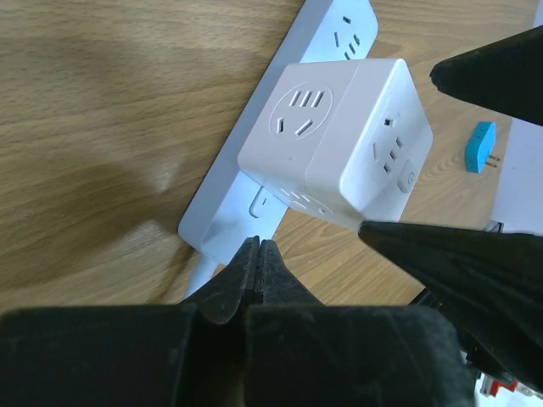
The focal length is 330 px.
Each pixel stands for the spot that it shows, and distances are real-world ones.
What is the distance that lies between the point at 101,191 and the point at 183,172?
0.040 metres

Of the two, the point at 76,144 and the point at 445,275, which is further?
the point at 76,144

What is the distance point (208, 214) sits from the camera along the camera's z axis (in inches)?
6.30

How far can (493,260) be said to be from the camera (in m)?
0.089

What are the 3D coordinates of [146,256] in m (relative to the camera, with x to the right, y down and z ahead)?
(-0.064, 0.024, 0.167)

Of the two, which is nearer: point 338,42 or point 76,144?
point 76,144

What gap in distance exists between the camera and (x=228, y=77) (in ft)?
0.568

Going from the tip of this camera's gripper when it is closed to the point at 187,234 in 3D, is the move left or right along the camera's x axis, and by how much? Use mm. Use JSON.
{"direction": "left", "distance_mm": 37}

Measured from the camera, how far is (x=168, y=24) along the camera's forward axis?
14.6 centimetres

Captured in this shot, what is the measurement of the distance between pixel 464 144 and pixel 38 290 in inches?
19.18

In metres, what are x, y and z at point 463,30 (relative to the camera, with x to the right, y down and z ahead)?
(0.205, -0.193, 0.355)

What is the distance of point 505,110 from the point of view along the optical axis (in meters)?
0.155

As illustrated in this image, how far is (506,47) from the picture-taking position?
134 millimetres

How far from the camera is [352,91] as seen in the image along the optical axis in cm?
12.9

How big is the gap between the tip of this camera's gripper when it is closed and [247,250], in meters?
0.026

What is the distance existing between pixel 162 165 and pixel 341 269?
0.200m

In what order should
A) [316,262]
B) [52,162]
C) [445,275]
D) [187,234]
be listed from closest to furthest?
[445,275] < [52,162] < [187,234] < [316,262]

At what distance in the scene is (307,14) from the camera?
0.600 ft

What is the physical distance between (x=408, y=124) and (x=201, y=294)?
0.108 metres

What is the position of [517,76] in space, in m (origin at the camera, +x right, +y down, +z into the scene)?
(0.104, -0.056, 0.140)

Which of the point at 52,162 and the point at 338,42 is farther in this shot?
the point at 338,42

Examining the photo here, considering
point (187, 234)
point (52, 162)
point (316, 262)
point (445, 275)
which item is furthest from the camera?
point (316, 262)

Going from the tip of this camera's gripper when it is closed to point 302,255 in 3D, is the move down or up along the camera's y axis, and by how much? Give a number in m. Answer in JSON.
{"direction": "down", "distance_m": 0.020}

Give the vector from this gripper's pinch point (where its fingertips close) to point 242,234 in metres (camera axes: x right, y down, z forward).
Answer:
(-0.010, -0.003, 0.021)

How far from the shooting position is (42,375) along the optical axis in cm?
3.0

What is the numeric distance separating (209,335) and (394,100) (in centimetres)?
11.5

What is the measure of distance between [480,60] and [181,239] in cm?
16.5
